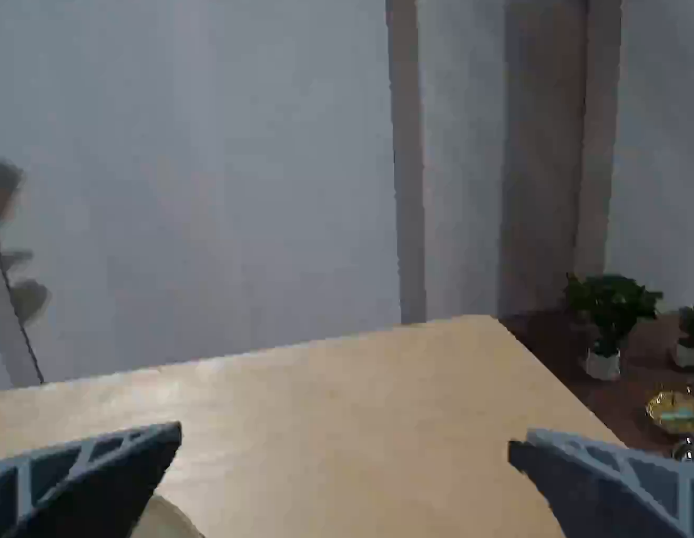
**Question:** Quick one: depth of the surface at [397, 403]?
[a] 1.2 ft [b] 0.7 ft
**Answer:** a

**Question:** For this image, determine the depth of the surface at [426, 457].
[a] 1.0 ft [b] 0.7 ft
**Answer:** a

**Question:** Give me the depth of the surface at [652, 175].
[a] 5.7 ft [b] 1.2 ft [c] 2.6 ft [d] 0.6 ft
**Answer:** a

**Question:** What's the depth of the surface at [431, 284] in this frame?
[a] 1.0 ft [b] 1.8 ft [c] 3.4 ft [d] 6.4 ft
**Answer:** d

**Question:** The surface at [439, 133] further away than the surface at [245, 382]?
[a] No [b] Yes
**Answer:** b

